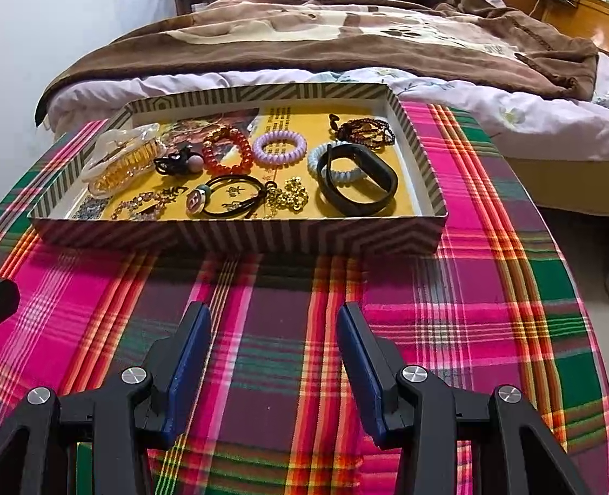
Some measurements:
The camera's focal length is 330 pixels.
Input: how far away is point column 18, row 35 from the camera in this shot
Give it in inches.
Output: Roughly 31.8 in.
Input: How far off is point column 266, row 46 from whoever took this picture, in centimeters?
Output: Roughly 75.5 cm.
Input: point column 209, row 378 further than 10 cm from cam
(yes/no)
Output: Yes.
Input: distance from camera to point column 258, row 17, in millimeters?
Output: Roughly 942 mm.
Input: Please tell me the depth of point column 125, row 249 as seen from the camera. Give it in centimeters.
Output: Roughly 22.5 cm.
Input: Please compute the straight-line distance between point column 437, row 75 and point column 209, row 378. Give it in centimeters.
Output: Roughly 71.9 cm.
